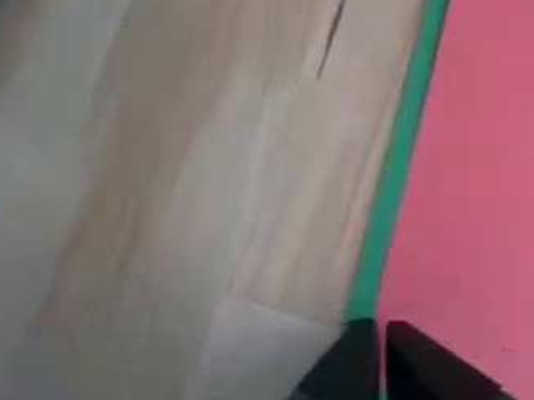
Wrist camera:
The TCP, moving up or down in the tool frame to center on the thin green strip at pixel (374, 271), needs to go 15 millimetres up.
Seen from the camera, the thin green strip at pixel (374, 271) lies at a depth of 108 millimetres.
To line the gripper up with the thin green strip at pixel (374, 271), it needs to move 3 millimetres to the left.
